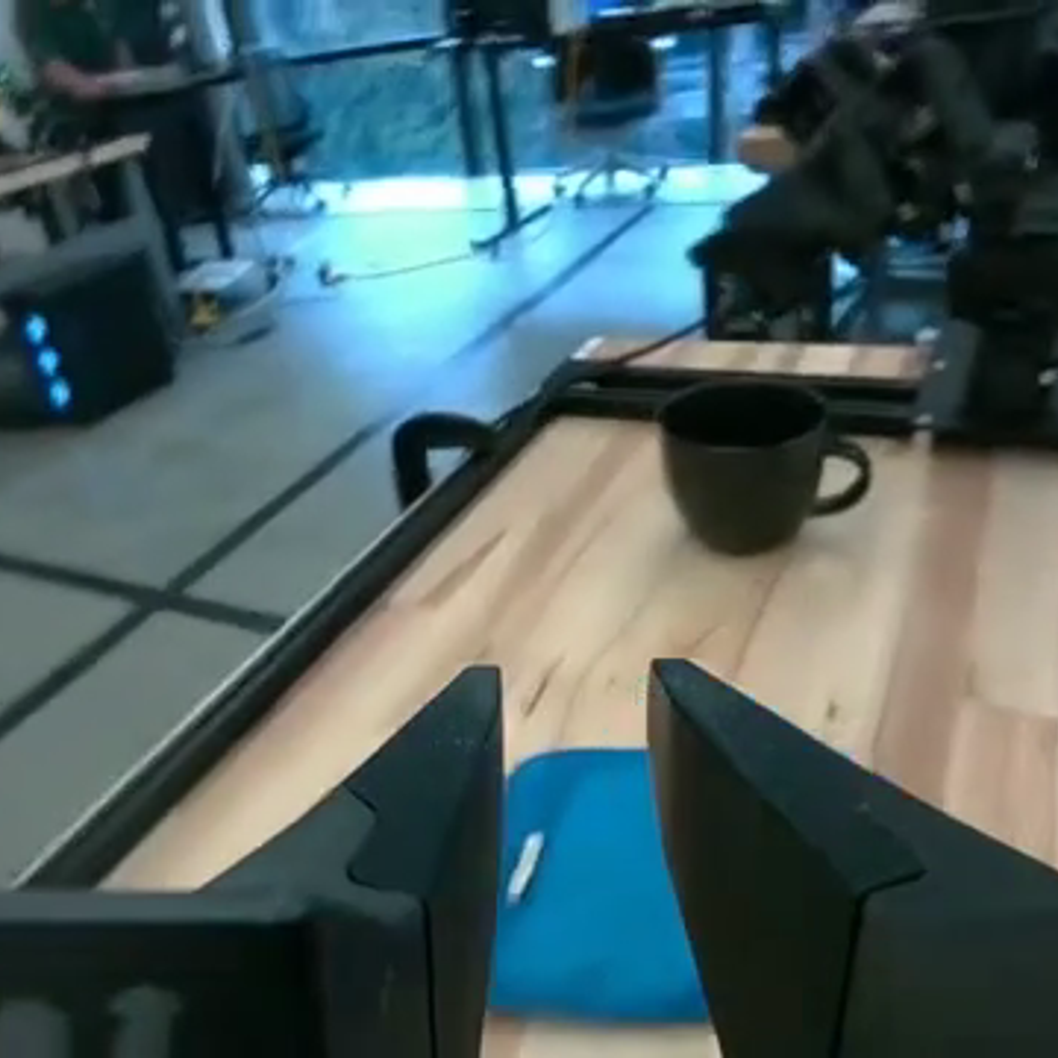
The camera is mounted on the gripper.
Question: Ignore everything else; how wide is the black mug at (730, 421) (cm)? Leave out the unit.
Answer: 11.2

Question: How much is the distance from the black mug at (730, 421) to the blue cloth at (595, 965) (cm)? Leave out the unit.
Answer: 40.7

Question: I'd like to know which is nearer the camera: the blue cloth at (595, 965) or the black mug at (730, 421).
Answer: blue cloth

